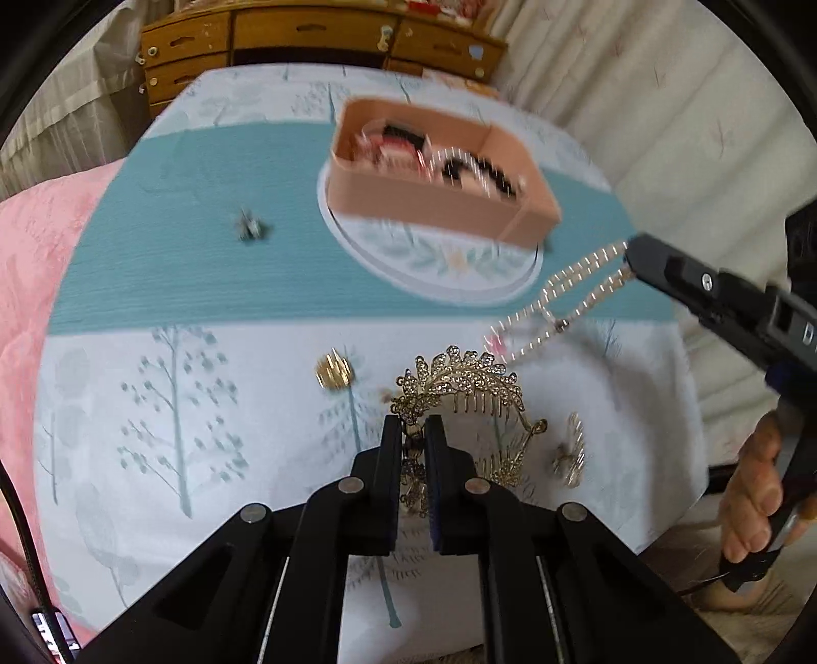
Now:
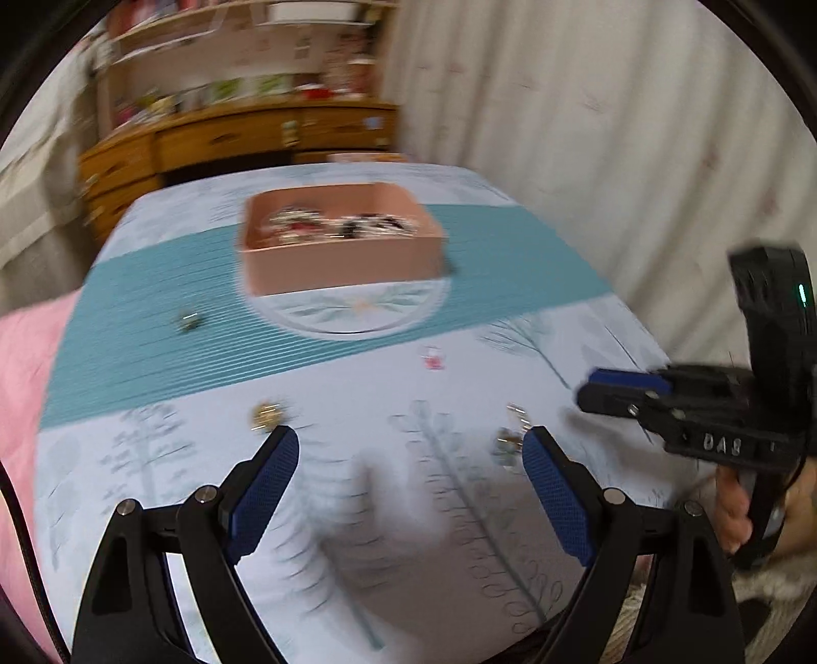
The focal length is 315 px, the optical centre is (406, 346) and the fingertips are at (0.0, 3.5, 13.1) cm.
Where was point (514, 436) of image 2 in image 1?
[570, 453]
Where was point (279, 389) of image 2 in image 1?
[348, 340]
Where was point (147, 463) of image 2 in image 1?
[179, 401]
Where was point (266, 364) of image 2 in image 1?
[338, 304]
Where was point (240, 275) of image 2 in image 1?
[317, 184]
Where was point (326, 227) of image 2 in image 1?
[429, 156]
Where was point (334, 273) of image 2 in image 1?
[432, 214]
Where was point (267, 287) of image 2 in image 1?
[350, 209]
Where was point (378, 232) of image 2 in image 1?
[483, 180]
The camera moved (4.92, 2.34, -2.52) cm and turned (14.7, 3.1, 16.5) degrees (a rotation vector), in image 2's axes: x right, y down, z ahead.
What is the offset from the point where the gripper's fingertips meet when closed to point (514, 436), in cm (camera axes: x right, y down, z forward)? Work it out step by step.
Match in image 1: (570, 453)
Lens distortion: too large to triangulate
Depth by eye ~ 20.2 cm
Right of the camera ~ 7.4 cm
Down from the camera ~ 6.2 cm
From the fingertips = (right, down, depth) - fingertips = (7.4, 6.2, 20.2) - (0.0, 3.5, 13.1) = (7.4, 2.7, 7.1) cm
Would the fingertips close on that exact spot? no
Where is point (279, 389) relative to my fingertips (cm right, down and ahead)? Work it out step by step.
Match in image 1: (348, 340)
Lens distortion: too large to triangulate
Depth by eye ~ 19.5 cm
Right of the camera ~ -8.5 cm
Down from the camera ~ 2.8 cm
From the fingertips = (right, down, depth) - fingertips = (-8.5, 2.8, 19.5) - (0.0, 3.5, 13.1) = (-8.5, -0.7, 6.4) cm
Would the fingertips close on that exact spot? no
